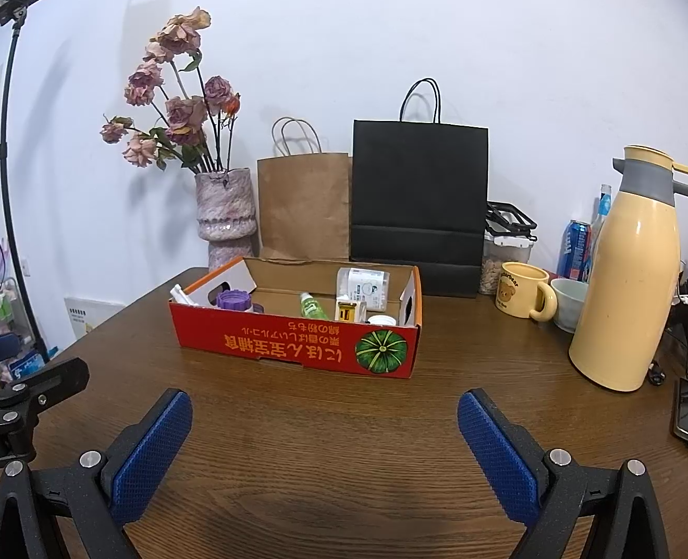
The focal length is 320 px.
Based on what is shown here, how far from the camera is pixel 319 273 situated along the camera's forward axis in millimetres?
569

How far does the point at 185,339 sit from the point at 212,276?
0.125 meters

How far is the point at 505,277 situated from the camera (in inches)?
20.24

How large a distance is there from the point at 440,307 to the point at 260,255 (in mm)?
397

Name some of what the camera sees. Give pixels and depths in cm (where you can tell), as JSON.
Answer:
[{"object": "white container", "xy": [363, 284], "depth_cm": 50.4}, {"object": "purple-lidded jar", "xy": [232, 300], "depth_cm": 45.1}, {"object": "yellow thermos jug", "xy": [634, 276]}, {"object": "red cardboard box", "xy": [294, 346], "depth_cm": 36.5}, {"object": "bowl", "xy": [569, 296]}, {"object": "yellow mug", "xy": [523, 290], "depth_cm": 48.8}]

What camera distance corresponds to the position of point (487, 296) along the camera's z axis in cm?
59.3

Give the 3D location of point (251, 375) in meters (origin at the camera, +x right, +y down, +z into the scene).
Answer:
(-0.109, 0.113, 0.355)

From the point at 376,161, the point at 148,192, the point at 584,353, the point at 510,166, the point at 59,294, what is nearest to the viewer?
the point at 584,353

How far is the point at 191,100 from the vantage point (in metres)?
0.464

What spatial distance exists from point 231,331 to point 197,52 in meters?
0.441

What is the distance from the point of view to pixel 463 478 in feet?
0.713

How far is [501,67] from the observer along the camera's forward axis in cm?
52.0

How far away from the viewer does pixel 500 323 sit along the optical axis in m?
0.487

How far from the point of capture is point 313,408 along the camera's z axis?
0.307 metres

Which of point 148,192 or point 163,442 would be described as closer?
point 163,442

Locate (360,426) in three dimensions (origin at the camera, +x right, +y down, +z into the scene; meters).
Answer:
(0.017, 0.140, 0.284)

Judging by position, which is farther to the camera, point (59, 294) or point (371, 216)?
point (59, 294)

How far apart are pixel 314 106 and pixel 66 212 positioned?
95.2 cm
